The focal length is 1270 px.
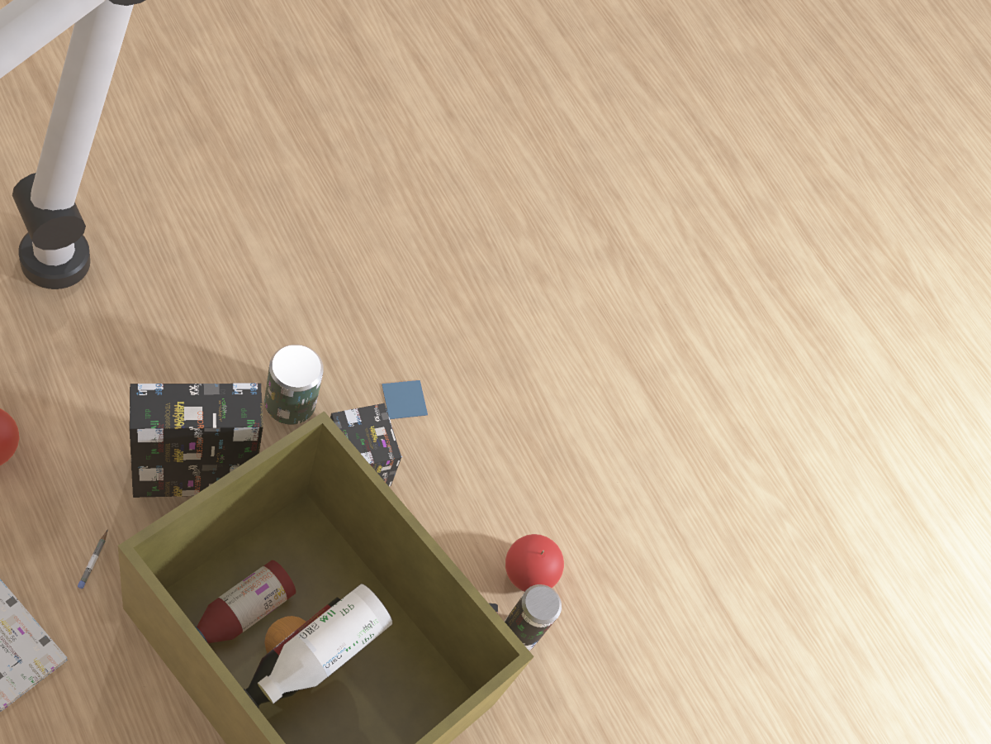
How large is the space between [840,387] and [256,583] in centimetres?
100.6

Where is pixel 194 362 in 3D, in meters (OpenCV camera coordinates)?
(-0.435, -0.014, 1.836)

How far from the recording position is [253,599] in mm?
1627

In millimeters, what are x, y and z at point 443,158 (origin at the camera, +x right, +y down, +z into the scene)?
(-86, -357, 2124)

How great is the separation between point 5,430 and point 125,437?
0.541 ft

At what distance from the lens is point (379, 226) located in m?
2.03

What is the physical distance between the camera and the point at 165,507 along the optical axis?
1.72m

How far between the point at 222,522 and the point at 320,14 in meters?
1.02

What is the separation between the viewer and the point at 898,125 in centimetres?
240.9

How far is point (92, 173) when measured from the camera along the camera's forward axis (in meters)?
1.96

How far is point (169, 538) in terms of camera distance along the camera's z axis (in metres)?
1.52

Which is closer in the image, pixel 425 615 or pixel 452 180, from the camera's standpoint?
pixel 425 615

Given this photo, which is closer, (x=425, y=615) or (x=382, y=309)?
(x=425, y=615)

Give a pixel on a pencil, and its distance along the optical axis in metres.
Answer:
(92, 561), 1.655 metres

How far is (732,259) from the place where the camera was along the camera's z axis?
7.072 feet

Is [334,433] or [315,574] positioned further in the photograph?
[315,574]

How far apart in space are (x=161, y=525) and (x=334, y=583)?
313 mm

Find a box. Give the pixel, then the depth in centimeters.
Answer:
(191, 435), 157.5 centimeters

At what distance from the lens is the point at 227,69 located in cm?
211.4
